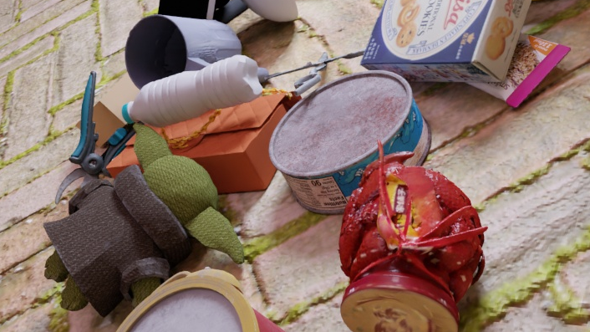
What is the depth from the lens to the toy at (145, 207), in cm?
64.2
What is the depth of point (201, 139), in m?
0.717
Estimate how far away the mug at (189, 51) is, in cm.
82.2
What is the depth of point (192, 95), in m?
0.686
